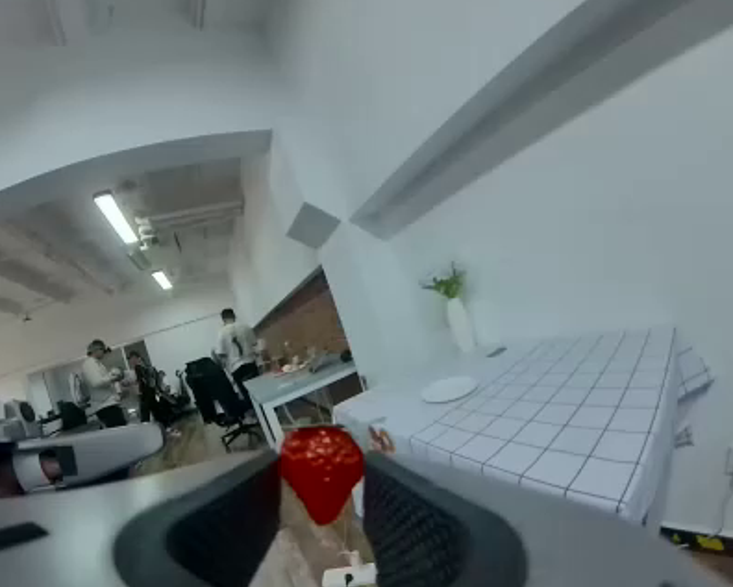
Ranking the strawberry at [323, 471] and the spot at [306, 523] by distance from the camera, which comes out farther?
The spot at [306, 523].
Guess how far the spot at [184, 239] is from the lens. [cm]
About 392.5 cm.
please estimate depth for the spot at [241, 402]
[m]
About 2.766 m.
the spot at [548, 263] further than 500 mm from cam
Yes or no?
Yes.
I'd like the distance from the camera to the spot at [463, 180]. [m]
About 0.991 m.
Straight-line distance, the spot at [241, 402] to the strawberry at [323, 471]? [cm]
About 321.6 cm.
